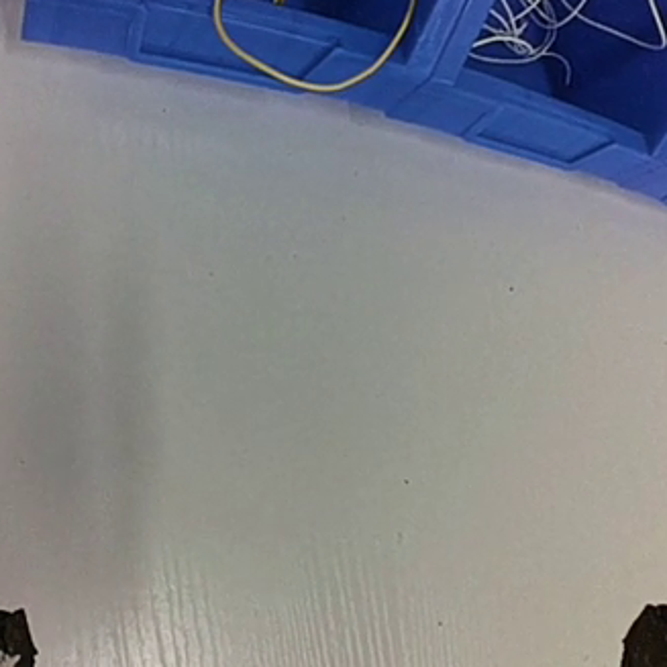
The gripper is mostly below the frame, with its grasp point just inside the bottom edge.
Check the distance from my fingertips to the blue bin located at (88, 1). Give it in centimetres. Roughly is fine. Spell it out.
twenty-one centimetres
